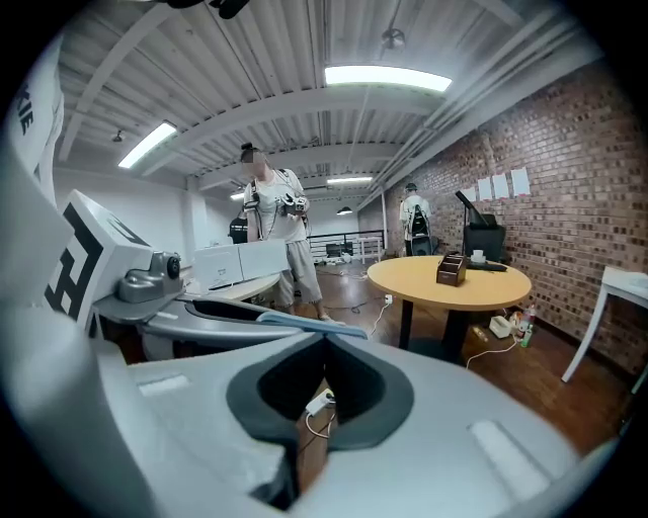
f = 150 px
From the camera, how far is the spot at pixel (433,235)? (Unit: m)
2.75m
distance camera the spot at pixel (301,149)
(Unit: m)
2.95m
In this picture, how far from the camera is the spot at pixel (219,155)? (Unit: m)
2.51m
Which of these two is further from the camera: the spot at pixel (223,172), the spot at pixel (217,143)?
The spot at pixel (223,172)
